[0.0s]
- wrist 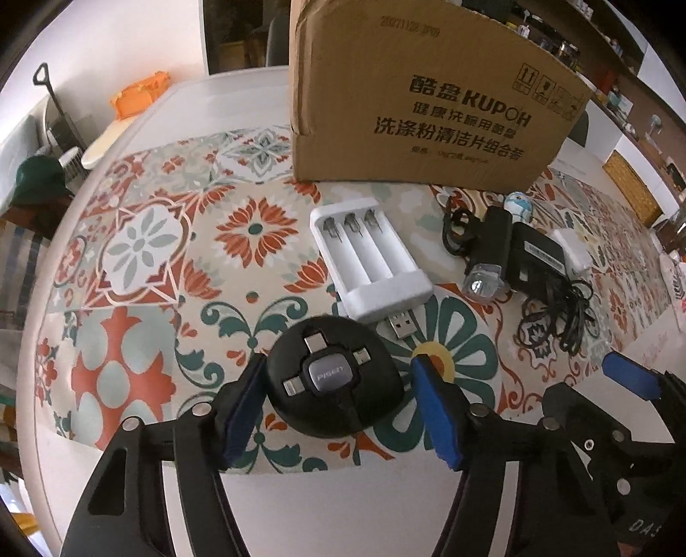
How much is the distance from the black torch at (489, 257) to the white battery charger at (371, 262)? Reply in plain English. They're about 70 mm apart.
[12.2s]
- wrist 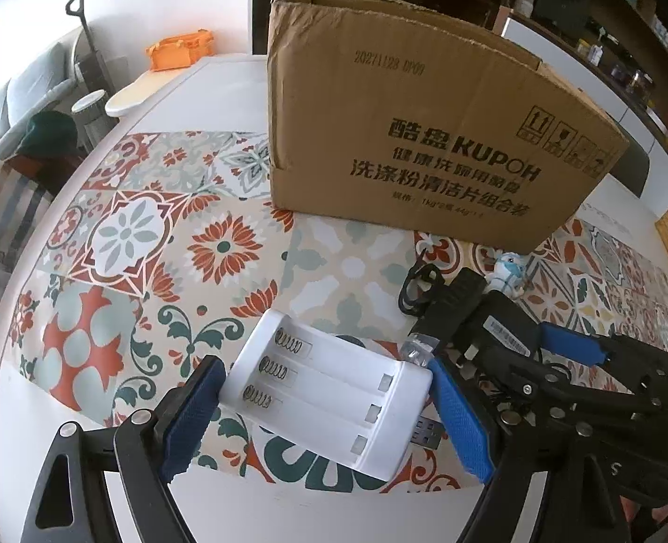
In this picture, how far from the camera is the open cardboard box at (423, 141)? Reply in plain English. Depth: 144 mm.
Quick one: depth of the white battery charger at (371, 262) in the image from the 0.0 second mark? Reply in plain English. Close to 150 mm.
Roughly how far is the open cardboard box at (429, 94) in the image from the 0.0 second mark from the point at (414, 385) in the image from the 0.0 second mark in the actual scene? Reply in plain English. Roughly 162 mm.
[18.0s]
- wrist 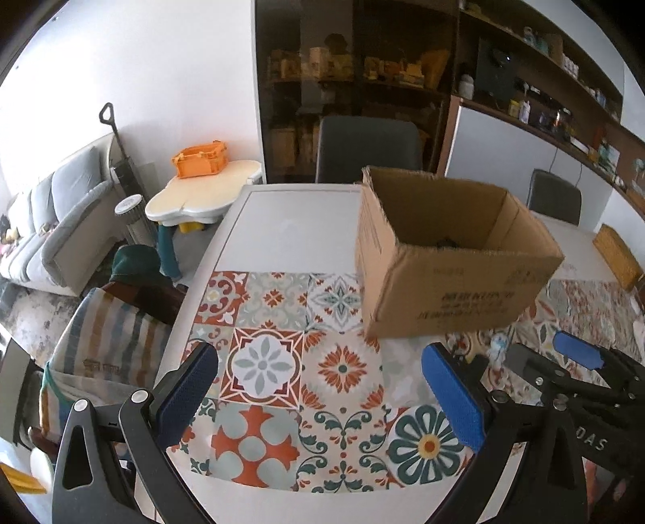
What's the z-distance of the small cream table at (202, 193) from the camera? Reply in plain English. Somewhere near 1067 mm.
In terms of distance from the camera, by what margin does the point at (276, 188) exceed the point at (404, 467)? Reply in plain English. Around 376 mm, I think.
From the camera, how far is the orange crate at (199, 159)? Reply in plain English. Roughly 1132 mm from the viewpoint.
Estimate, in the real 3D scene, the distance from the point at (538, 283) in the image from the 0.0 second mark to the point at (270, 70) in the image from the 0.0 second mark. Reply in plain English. I get 520 mm.
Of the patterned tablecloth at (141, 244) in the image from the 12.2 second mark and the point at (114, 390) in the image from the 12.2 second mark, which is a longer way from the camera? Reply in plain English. The patterned tablecloth at (141, 244) in the image from the 12.2 second mark lies farther out.
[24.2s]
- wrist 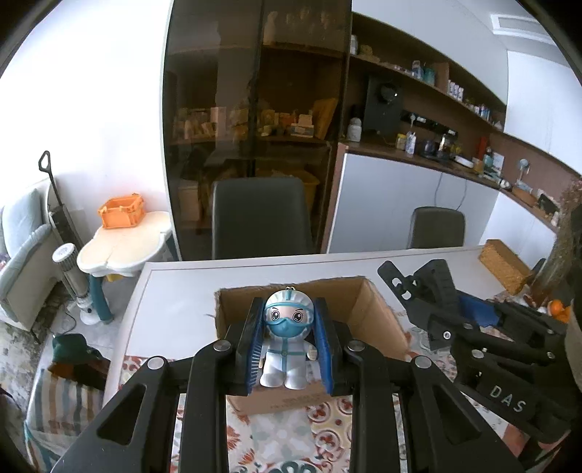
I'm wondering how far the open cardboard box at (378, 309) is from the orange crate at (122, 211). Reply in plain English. My estimate is 1387 mm.
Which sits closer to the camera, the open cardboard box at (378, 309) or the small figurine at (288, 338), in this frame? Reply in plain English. The small figurine, I think.
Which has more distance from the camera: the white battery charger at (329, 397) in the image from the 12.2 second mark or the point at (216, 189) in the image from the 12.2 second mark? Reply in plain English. The point at (216, 189) in the image from the 12.2 second mark, I'd say.
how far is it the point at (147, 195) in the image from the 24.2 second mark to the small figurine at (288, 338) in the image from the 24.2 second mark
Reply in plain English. Looks like 1537 mm.
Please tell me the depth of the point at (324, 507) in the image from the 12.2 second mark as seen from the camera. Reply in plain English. Close to 116 mm.
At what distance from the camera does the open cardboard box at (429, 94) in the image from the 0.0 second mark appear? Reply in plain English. It's roughly 119 mm from the lens.
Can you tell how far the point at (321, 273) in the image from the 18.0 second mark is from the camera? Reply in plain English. About 366 mm from the camera.
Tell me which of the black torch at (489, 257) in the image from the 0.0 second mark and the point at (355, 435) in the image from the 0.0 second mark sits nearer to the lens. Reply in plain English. The point at (355, 435) in the image from the 0.0 second mark, it seems.
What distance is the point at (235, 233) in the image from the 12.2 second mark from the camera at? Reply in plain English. It's about 199 mm away.
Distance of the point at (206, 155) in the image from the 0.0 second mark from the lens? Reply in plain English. 198 mm, roughly.
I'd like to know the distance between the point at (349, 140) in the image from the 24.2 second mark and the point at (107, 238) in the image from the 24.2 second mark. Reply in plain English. The distance is about 1492 mm.
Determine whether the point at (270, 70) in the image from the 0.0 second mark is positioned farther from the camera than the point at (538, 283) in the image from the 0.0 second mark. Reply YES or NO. YES
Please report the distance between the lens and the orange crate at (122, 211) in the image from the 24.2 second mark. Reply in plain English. 1055 mm from the camera.
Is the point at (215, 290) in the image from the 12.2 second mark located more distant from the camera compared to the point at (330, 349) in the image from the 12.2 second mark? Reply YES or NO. YES
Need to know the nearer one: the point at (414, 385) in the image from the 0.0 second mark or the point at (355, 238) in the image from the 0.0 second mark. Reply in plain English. The point at (414, 385) in the image from the 0.0 second mark is closer to the camera.
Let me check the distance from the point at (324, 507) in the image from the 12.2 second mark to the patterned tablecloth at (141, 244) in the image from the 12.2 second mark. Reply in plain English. Close to 215 mm.
